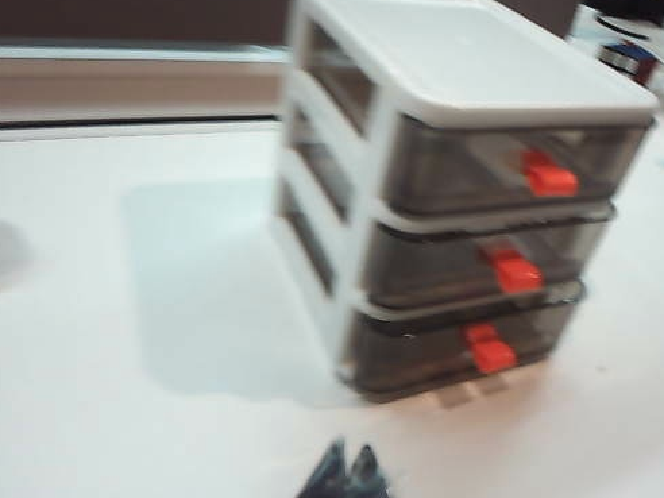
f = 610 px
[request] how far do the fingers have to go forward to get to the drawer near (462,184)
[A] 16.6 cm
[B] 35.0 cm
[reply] [A] 16.6 cm
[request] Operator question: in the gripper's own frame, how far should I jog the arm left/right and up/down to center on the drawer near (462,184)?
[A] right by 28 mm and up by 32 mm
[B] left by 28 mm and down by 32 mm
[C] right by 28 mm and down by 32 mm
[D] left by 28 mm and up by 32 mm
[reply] [C] right by 28 mm and down by 32 mm
